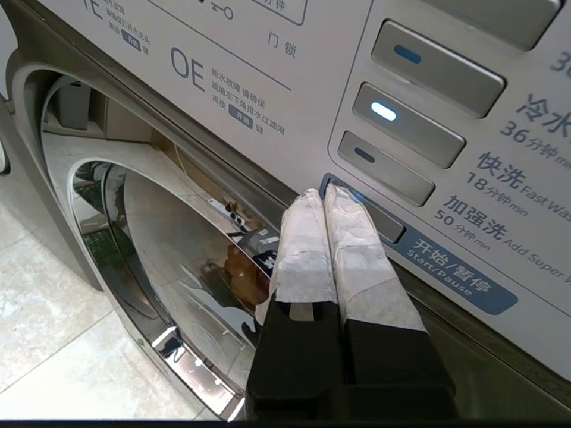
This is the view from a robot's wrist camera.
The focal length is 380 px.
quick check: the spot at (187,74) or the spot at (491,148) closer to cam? The spot at (491,148) is nearer.
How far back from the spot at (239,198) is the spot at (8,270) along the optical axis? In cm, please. That's about 82.6 cm.
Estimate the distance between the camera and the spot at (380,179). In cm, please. 12.2 cm, roughly.
